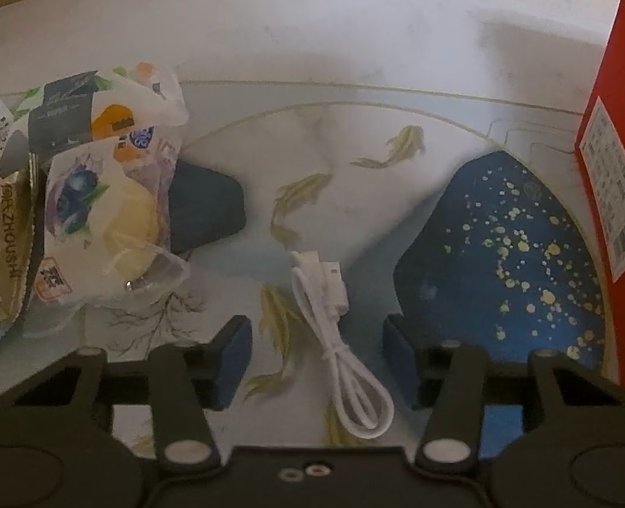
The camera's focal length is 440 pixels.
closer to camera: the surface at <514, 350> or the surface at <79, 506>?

The surface at <79, 506>.

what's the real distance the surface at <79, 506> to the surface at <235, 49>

34.8 centimetres.

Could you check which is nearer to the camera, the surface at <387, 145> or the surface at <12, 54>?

The surface at <387, 145>.

